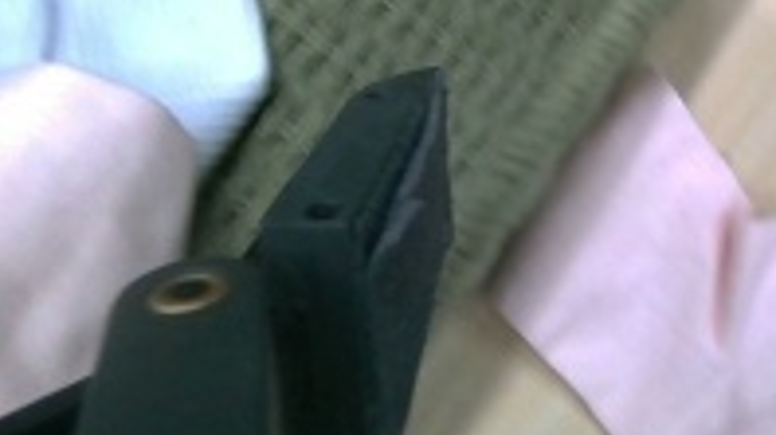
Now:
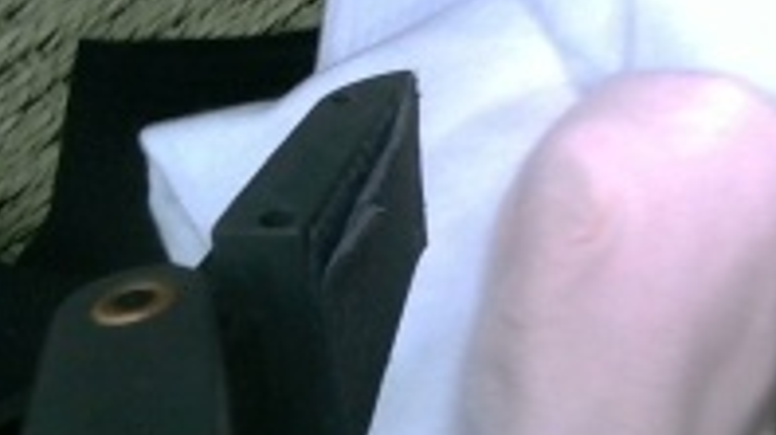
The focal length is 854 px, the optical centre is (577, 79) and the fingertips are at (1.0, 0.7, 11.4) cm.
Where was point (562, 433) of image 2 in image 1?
out of view
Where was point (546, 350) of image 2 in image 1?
out of view
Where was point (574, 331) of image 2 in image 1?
out of view
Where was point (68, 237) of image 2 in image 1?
out of view
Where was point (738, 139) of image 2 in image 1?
[61, 112]
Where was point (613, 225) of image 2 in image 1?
out of view
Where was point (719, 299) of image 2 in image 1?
[21, 238]
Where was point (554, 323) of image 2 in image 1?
out of view
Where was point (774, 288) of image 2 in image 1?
[104, 222]
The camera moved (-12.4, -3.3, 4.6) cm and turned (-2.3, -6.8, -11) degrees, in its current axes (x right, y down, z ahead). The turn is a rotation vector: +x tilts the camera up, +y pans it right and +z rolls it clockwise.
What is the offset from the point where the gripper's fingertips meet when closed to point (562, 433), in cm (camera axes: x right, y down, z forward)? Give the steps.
Match in image 1: out of view, so can't triangulate
Depth by eye ≈ 13.2 cm
Right of the camera = (x − centre x) × depth ÷ focal length = (562 − 577) × 13.2 ÷ 854 = -0.2 cm
Down from the camera = (y − centre y) × depth ÷ focal length = (433 − 79) × 13.2 ÷ 854 = 5.5 cm
Offset = (right, down, depth) − fingertips = (-0.2, 5.5, 13.2) − (1.0, 0.7, 11.4) = (-1.2, 4.8, 1.8) cm
Would the fingertips close on that exact spot? no
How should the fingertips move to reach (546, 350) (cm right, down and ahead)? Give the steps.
Match in image 1: out of view, so can't triangulate
Depth by eye ≈ 13.5 cm
Right of the camera = (x − centre x) × depth ÷ focal length = (546 − 577) × 13.5 ÷ 854 = -0.5 cm
Down from the camera = (y − centre y) × depth ÷ focal length = (350 − 79) × 13.5 ÷ 854 = 4.3 cm
Offset = (right, down, depth) − fingertips = (-0.5, 4.3, 13.5) − (1.0, 0.7, 11.4) = (-1.5, 3.6, 2.1) cm
Would the fingertips close on that exact spot? no
